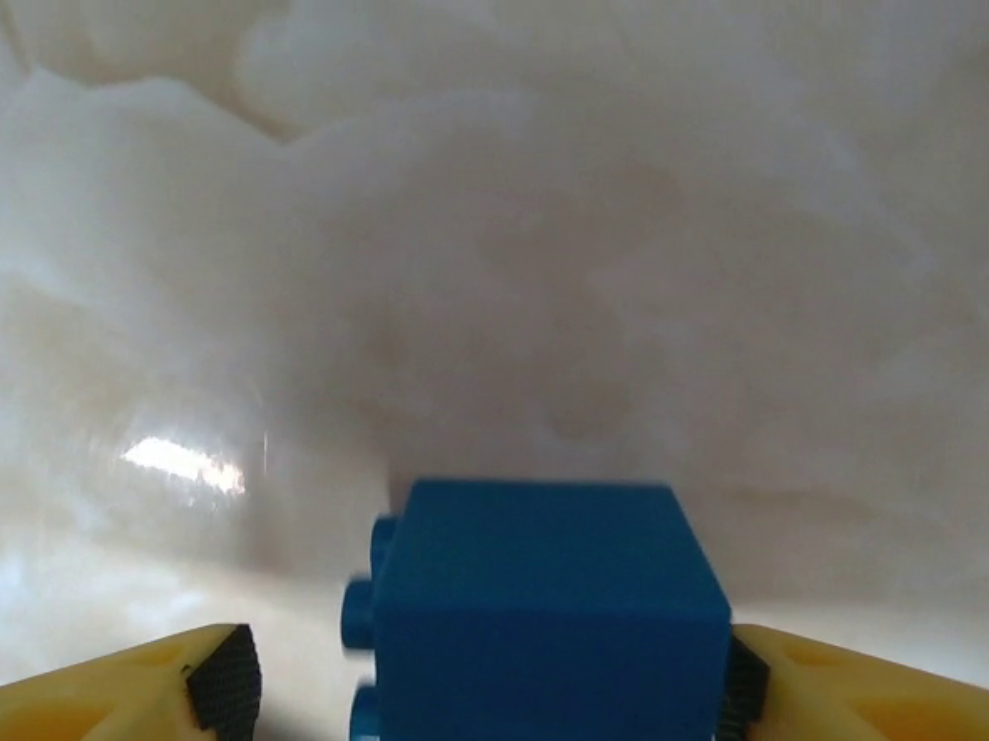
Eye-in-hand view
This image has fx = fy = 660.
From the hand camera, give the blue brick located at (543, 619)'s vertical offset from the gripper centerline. Up by 2.2 cm
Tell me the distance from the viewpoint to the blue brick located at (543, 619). Approx. 7.0 cm
